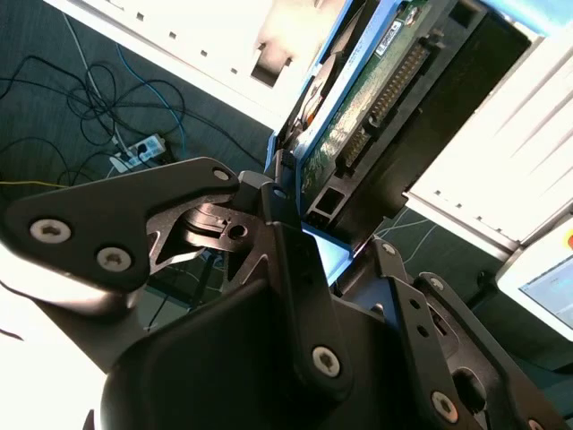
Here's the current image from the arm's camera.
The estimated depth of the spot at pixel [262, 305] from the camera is 79mm.
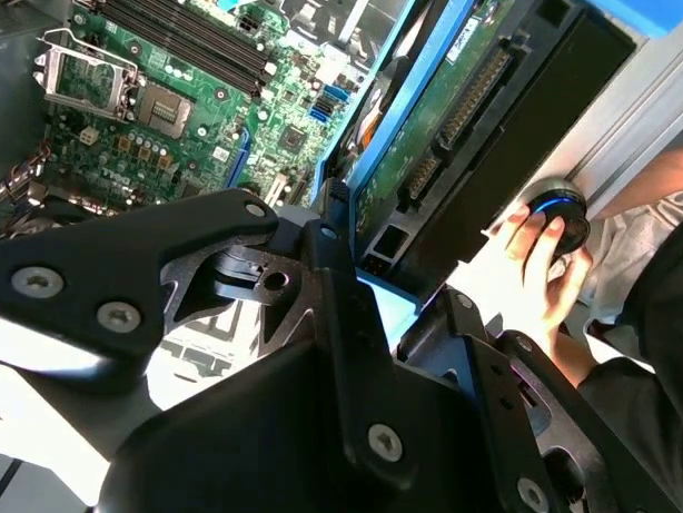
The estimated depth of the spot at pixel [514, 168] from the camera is 108mm.
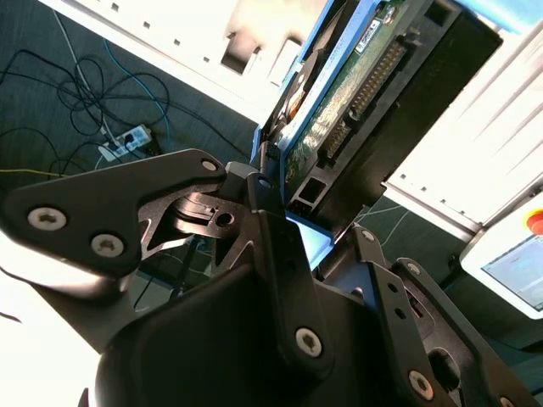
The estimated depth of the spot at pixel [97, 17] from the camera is 399mm.
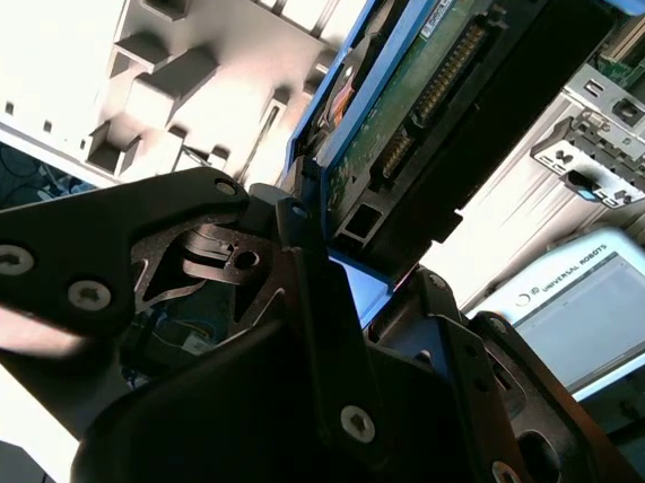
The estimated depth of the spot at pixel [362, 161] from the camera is 128mm.
